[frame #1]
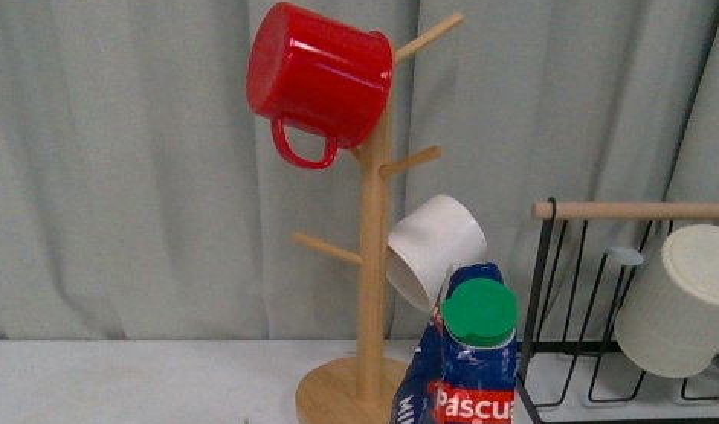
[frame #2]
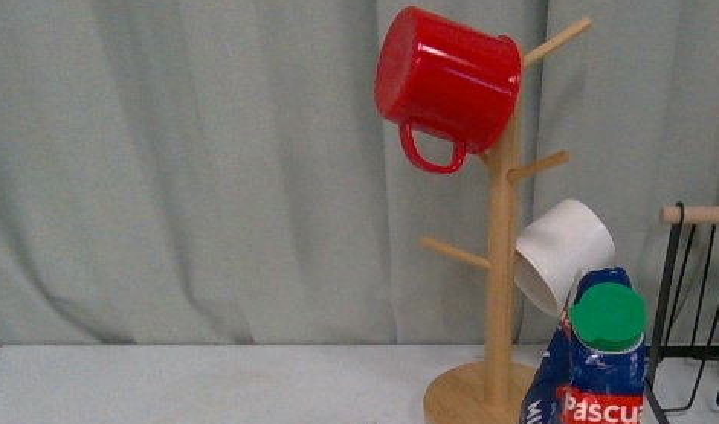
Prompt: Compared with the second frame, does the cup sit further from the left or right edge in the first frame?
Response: right

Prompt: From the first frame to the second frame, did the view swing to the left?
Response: yes

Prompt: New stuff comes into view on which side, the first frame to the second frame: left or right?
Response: left

